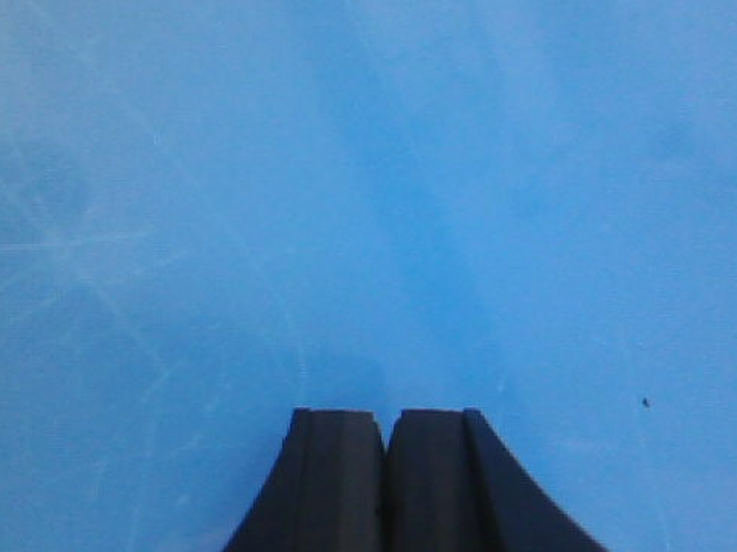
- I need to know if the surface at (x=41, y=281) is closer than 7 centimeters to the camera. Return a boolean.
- False
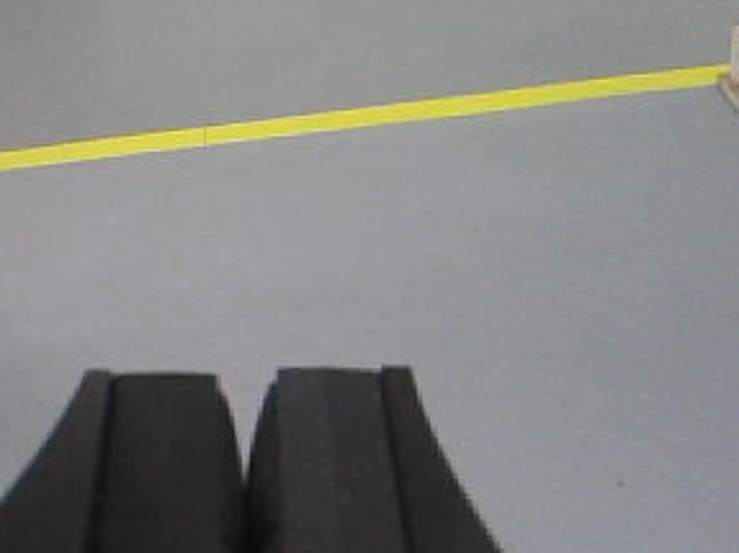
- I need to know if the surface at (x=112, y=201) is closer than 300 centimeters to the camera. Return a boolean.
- True
